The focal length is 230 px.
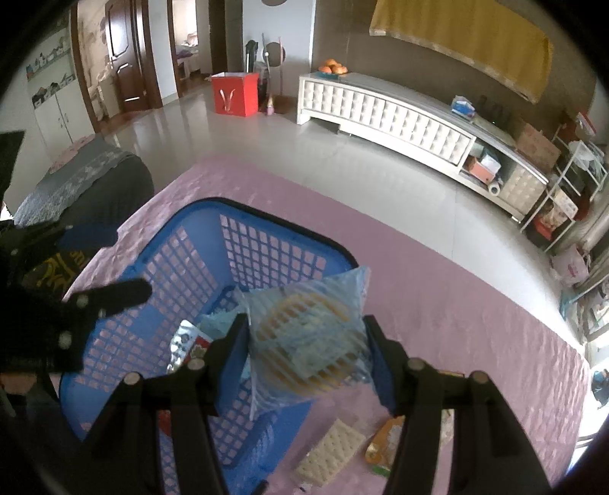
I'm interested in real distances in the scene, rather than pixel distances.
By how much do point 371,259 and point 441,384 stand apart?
10.76 inches

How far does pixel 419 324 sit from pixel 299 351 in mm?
236

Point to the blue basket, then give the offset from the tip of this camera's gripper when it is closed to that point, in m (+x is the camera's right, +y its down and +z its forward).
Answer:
[267,244], offset (-0.035, -0.049, 0.075)

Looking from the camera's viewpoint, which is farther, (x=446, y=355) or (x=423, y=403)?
(x=446, y=355)

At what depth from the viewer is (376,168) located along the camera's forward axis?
1.194 m

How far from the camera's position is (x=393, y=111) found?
1069 millimetres

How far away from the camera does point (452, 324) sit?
0.891 feet

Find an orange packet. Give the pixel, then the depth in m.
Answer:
(385, 444), 0.185 m

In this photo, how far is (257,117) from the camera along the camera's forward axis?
1.514 m

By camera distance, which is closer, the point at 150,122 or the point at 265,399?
the point at 265,399

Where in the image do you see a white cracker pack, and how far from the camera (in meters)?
[329, 451], 0.174 meters

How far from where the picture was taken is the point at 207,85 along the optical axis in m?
2.239

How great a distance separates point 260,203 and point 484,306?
0.410 meters

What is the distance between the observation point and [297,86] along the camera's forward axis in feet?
4.871

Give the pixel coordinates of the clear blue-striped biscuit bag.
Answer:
(308, 335)

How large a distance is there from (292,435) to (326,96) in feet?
5.125

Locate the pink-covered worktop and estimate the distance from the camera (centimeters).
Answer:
(476, 305), 28.8 centimeters

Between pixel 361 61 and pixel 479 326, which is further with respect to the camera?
pixel 361 61

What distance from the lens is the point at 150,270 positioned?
18.6cm

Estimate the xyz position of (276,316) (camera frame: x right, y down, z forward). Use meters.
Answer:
(-0.014, 0.028, 0.107)

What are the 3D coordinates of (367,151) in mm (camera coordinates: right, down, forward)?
(379, -654, 1282)

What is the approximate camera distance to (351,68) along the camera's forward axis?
122.2cm
